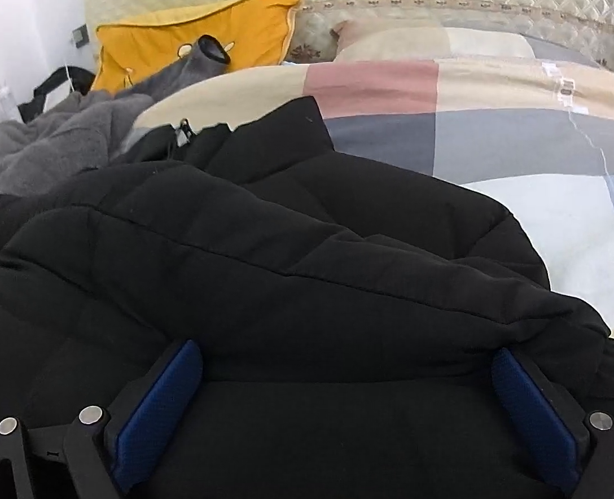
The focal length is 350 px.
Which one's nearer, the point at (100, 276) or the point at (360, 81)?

The point at (100, 276)

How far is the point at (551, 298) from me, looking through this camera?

Around 3.8 inches

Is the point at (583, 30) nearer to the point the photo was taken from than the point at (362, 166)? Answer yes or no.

No

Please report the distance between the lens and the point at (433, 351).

Around 4.1 inches

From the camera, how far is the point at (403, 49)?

Around 20.0 inches

